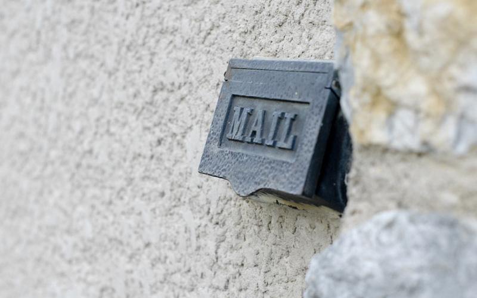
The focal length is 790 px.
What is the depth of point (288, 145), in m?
0.55
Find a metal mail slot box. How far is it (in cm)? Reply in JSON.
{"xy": [277, 130], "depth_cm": 56.8}
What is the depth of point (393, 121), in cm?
45.1
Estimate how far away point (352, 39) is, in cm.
47.3
